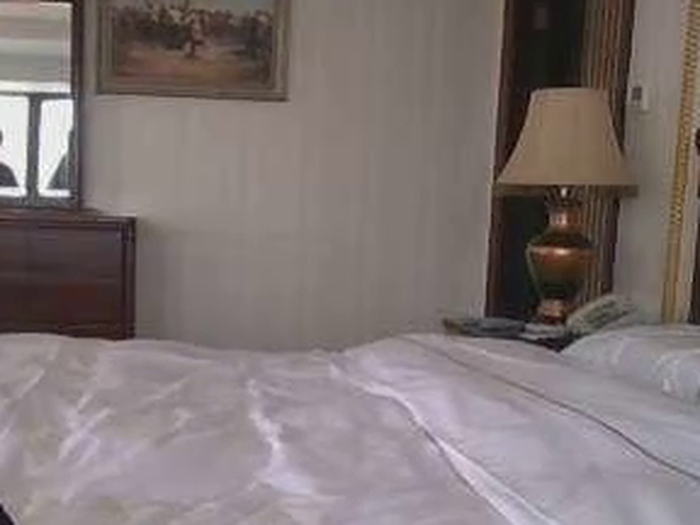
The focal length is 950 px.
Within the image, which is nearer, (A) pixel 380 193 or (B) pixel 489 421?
(B) pixel 489 421

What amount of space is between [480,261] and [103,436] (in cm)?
320.4

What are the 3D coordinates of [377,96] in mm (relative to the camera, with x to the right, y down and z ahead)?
(112, -698, 4118)

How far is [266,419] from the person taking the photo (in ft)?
4.56

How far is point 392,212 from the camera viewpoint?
13.635 ft

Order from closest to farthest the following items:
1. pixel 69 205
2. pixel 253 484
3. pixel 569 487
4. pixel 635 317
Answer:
pixel 569 487 < pixel 253 484 < pixel 635 317 < pixel 69 205

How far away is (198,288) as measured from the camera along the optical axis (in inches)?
157.19

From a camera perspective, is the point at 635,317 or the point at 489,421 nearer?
the point at 489,421

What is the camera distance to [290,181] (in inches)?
159.62

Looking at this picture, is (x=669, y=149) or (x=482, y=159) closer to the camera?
(x=669, y=149)

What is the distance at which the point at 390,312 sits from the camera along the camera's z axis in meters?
4.18

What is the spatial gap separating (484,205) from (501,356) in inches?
99.44

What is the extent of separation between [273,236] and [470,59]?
1.14m

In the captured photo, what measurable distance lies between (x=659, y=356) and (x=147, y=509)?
4.411 ft

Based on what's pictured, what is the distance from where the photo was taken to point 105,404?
1.39 meters

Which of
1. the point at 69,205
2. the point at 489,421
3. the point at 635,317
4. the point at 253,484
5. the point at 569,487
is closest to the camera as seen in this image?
the point at 569,487

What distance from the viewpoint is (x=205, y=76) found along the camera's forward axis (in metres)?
3.95

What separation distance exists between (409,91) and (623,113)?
1.24 meters

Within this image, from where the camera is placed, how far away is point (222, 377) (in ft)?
5.76

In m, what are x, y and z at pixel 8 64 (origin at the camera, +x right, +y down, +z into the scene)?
(-1.355, -0.784, 3.747)

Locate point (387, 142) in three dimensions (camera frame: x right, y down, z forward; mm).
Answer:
(154, -506, 4137)

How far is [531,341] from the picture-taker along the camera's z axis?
101.86 inches

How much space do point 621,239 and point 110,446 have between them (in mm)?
2242
